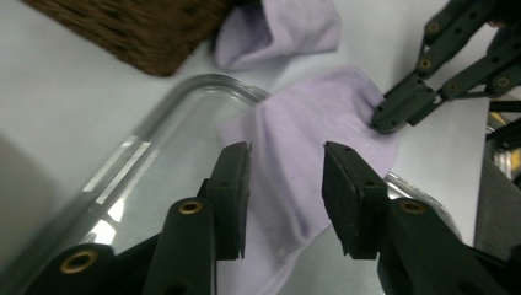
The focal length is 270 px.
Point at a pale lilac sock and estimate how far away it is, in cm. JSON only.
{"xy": [317, 113], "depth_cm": 17.4}
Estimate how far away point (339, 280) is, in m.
0.14
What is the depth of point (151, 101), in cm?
15.4
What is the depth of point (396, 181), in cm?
17.4
